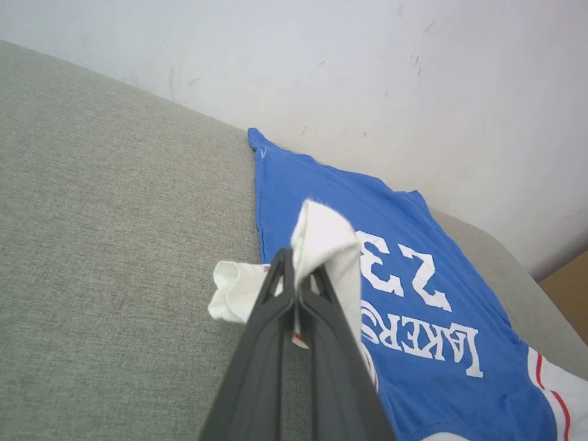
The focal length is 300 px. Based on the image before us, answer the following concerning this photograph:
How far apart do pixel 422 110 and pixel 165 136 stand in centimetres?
52.3

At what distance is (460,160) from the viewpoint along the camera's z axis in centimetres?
71.7

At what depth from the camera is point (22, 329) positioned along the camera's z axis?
0.164 metres

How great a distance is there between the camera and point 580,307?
89.4cm

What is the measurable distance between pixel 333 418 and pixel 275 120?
2.049ft

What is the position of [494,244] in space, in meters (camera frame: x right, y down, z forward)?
(0.454, 0.054, 0.649)

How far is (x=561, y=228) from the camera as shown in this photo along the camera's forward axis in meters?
0.902

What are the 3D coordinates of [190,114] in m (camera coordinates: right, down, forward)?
(-0.146, -0.149, 0.437)

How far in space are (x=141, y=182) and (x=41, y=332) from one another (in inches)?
5.68

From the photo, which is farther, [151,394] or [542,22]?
[542,22]

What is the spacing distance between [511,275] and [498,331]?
26.1 centimetres

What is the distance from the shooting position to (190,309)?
0.212 meters

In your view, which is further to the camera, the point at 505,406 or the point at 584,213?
the point at 584,213

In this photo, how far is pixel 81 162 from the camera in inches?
10.32

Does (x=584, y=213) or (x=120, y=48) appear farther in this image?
(x=584, y=213)

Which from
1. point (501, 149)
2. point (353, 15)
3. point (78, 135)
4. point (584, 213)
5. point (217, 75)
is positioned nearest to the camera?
point (78, 135)

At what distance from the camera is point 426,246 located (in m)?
0.413

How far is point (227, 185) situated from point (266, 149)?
121mm

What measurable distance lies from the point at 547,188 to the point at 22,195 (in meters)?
1.071

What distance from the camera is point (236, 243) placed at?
0.270 m

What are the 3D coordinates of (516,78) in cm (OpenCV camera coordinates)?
(45.9, -29.7, 59.6)

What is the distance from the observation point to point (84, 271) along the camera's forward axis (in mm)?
198

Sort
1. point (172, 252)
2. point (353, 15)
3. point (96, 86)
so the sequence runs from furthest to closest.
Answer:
point (353, 15), point (96, 86), point (172, 252)
